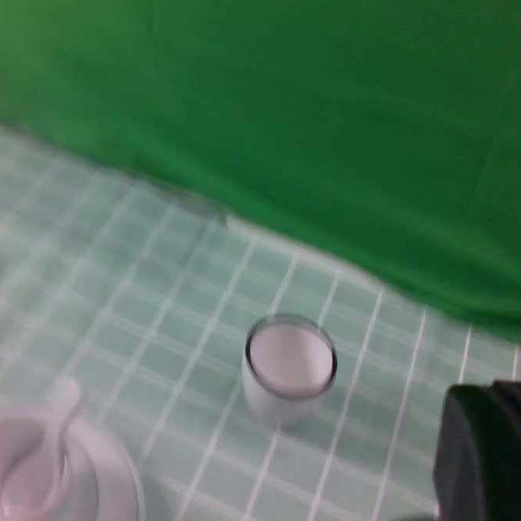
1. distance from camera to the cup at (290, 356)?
It's 600 millimetres away.
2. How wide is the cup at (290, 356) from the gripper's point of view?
That'd be about 74 millimetres.
